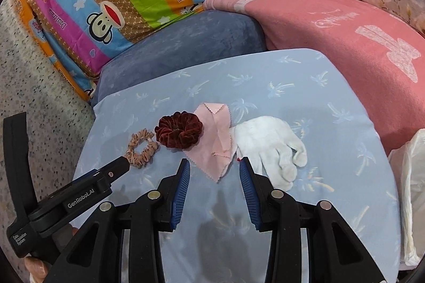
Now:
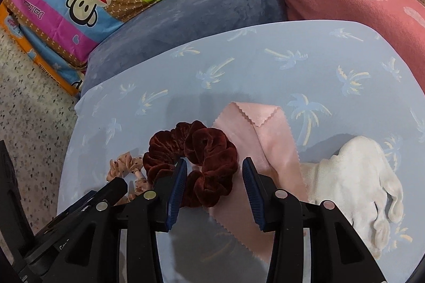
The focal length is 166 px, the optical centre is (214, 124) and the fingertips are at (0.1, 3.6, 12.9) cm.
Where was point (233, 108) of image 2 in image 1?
[203, 105]
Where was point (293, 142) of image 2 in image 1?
[230, 120]
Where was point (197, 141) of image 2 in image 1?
[183, 118]
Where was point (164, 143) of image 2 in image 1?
[167, 121]
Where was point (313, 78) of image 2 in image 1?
[251, 89]
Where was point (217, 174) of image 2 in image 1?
[191, 131]
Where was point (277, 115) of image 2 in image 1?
[223, 108]
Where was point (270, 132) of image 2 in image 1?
[219, 116]
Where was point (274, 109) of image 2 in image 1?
[222, 105]
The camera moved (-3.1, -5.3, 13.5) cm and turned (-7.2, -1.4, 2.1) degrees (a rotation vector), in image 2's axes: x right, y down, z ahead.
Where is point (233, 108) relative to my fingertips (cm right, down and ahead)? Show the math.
Same point in image 1: (203, 105)
Lens distortion: small
Corrected for the turn = (203, 105) rotated by (7.2, 1.4, -2.1) degrees = (206, 84)
Shift in x = 206 - 233 = -27 px
Pixels from centre = 206 - 214 = -8 px
Depth = (focal length * move right - pixels from centre * move ahead) / shift = (166 * (-3.1) - (-8) * 13.5) / (-27) = (-514.6 - (-108)) / (-27) = -406.6 / (-27) = 15.1 cm
Right of the camera = (x - centre x) * depth / focal length = (233 - 214) * 15.1 / 166 = 1.7 cm
Down from the camera = (y - centre y) * depth / focal length = (108 - 124) * 15.1 / 166 = -1.5 cm
From the fingertips = (right, down, depth) - fingertips = (1.7, -1.5, 15.1) - (0.1, 3.6, 12.9) = (1.6, -5.1, 2.2) cm
Between the fingers? no
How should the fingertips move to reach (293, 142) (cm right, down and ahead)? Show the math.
Same point in image 1: (230, 120)
Lens distortion: too large to triangulate
Depth by eye: about 11.8 cm
Right of the camera: about 6.2 cm
Down from the camera: about 1.4 cm
From the fingertips = (right, down, depth) - fingertips = (6.2, 1.4, 11.8) - (0.1, 3.6, 12.9) = (6.1, -2.2, -1.1) cm
Between the fingers? no
